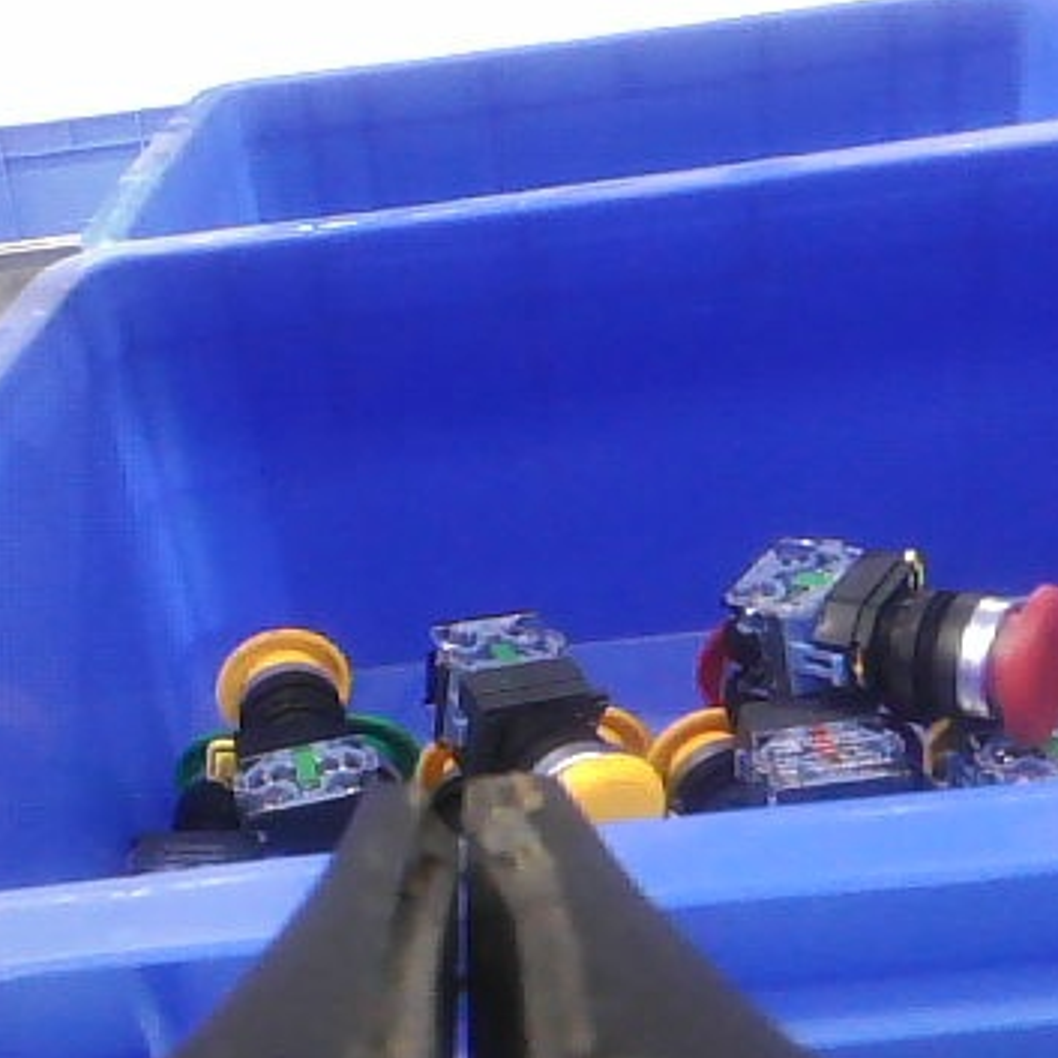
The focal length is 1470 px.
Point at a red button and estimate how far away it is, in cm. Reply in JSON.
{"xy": [1029, 657], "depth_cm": 34.3}
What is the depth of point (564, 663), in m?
0.39
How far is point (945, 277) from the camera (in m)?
0.46
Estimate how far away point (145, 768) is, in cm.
43.6
